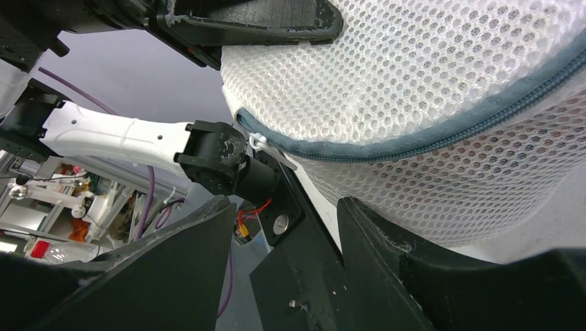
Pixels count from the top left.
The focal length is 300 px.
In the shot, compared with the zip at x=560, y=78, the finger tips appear lower.
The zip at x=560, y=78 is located 11 cm from the end effector's fingertips.
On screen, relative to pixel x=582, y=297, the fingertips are higher.
